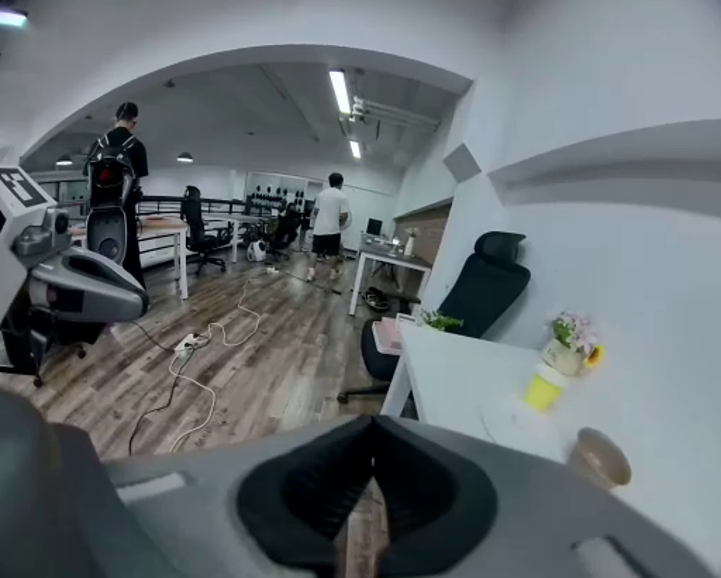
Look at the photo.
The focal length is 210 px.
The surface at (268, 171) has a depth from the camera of 4.79 m.
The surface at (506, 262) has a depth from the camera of 0.85 m.
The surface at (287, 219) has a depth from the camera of 3.93 m.
